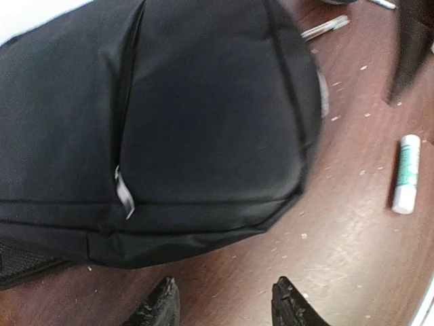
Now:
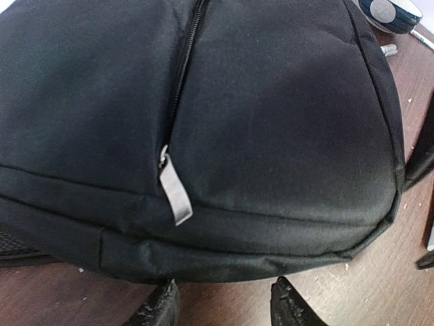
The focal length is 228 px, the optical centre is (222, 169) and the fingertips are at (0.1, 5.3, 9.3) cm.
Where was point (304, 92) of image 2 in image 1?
[215, 99]
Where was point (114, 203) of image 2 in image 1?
[92, 212]
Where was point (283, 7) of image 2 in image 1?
[202, 26]
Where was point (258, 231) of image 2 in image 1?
[182, 216]
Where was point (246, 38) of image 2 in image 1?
[170, 66]
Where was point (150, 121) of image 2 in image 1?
[105, 151]
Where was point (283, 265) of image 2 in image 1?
[209, 240]
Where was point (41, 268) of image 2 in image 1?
[60, 274]
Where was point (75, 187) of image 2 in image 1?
[65, 207]
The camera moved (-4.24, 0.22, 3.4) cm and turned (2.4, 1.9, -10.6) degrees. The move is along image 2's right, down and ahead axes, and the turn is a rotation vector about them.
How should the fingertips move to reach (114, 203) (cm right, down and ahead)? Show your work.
In image 1: (92, 212)
Lens distortion: too large to triangulate
Depth: about 8.5 cm
Right of the camera: about -4.4 cm
Down from the camera: about 1.4 cm
Offset = (right, down, depth) - fingertips = (-4.4, 1.4, 8.5) - (0.1, 5.3, 9.3) = (-4.5, -3.9, -0.8) cm
Between the fingers? no
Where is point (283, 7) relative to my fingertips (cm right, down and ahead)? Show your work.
In image 1: (202, 26)
Lens distortion: too large to triangulate
Depth: about 11.7 cm
Right of the camera: about 3.9 cm
Down from the camera: about -10.3 cm
Offset = (right, down, depth) - fingertips = (3.9, -10.3, 11.7) - (0.1, 5.3, 9.3) = (3.8, -15.6, 2.4) cm
Between the fingers? no
